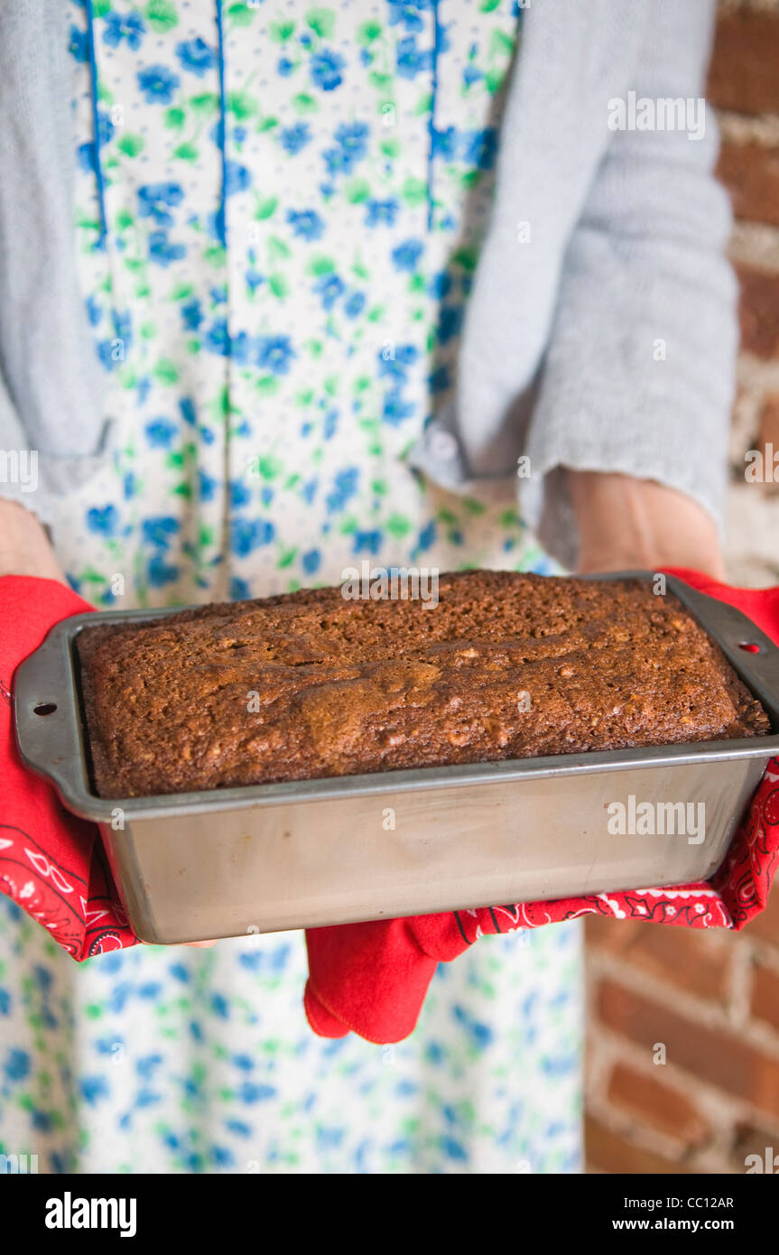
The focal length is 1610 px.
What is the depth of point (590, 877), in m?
0.546
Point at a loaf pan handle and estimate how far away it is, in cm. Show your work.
Pixel: (54, 717)
Opposite edges: (49, 631), (71, 810)
Apparent span = √((71 − 49)² + (810 − 631)²) = 180 px
Physical span ≈ 5.9 cm
Distance = focal length × physical span / apparent span = 1610 × 5.9 / 180 = 52.8 cm
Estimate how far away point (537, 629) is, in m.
0.600
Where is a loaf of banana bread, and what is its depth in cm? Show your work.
Pixel: (399, 682)
Opposite edges: (83, 701), (725, 662)
Apparent span = √((725 − 83)² + (701 − 662)²) = 643 px
Physical span ≈ 22.5 cm
Distance = focal length × physical span / apparent span = 1610 × 22.5 / 643 = 56.3 cm
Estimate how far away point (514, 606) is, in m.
0.615
